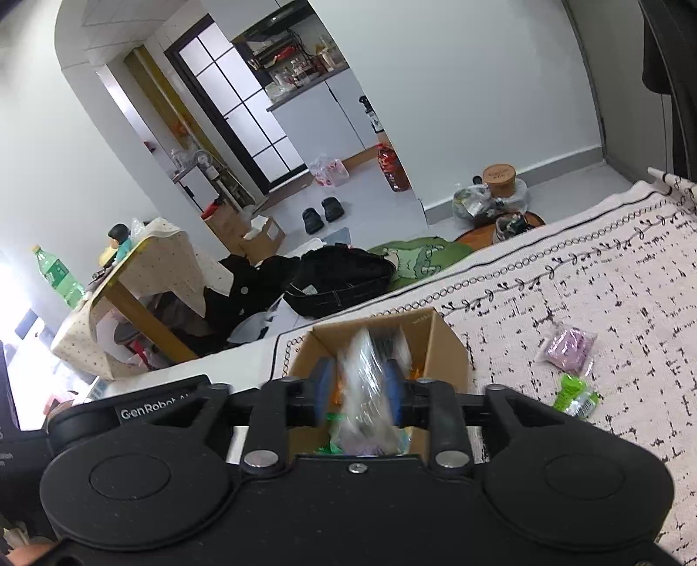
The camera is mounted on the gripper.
Input: In this image, which is closer: the small green packet at (575, 394) or the spot at (400, 224)?
Output: the small green packet at (575, 394)
Input: is the pink packet at (569, 344) behind the spot at (299, 133) depth-wise
Output: no
Input: I need to know if the spot at (168, 323) is closer than 9 ft to the camera.
Output: yes
